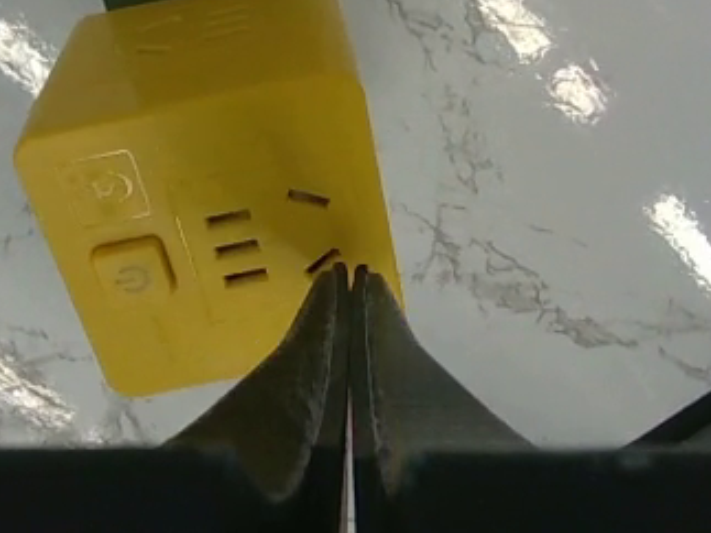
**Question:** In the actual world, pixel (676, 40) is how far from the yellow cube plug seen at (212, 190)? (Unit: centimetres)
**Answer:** 15.9 centimetres

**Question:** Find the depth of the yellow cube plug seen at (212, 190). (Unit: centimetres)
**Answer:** 14.4 centimetres

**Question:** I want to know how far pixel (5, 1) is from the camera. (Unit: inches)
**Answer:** 8.5 inches

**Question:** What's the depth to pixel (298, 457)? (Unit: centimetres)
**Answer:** 7.5 centimetres

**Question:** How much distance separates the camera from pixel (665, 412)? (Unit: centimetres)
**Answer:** 32.2 centimetres

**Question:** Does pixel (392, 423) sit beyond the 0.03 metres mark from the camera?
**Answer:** yes

